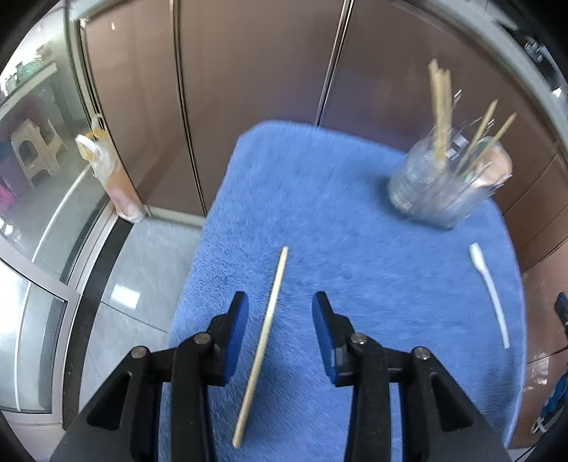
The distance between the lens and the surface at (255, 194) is 25 cm.
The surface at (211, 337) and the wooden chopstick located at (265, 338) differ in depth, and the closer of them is the surface at (211, 337).
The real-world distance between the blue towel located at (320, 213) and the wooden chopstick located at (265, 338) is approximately 15 cm.
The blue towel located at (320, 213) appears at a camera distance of 24 cm.
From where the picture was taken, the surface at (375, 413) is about 4 cm away.
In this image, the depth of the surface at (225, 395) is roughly 14 cm.
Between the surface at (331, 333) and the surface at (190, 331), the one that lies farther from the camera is the surface at (190, 331).
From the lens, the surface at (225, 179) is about 26 cm away.
